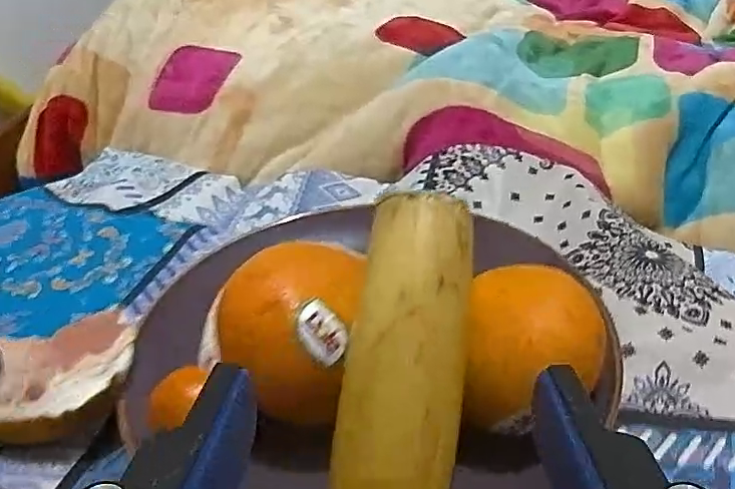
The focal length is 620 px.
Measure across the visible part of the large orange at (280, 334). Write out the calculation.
True span ~ 6.1 cm
Edge pixels: (263, 414), (302, 241)
Span in the image = sqrt((302 - 263)**2 + (414 - 241)**2) = 177 px
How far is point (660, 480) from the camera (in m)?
0.080
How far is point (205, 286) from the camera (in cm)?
27.3
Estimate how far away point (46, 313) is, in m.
0.288
